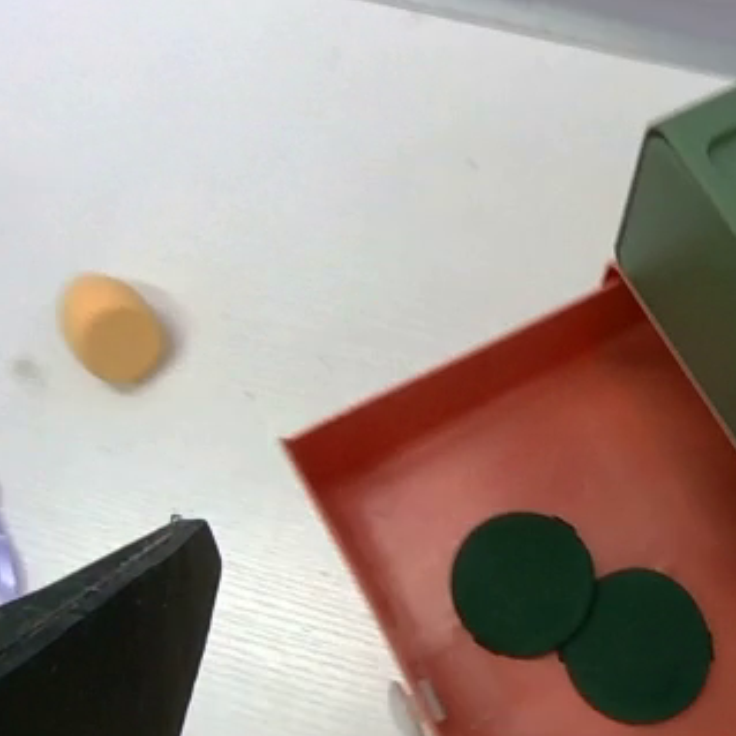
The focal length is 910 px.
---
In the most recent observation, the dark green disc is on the right.
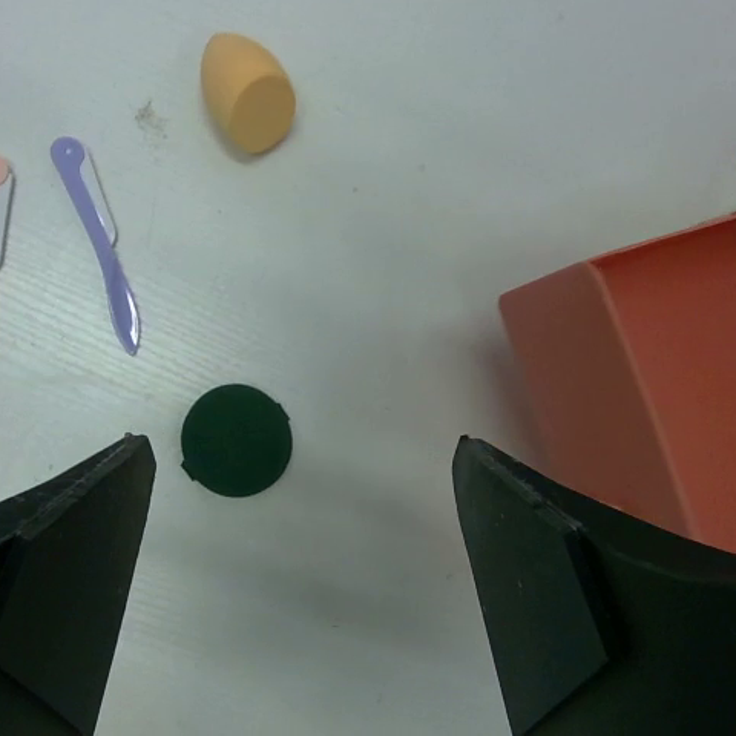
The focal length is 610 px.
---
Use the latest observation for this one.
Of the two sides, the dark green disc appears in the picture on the left.
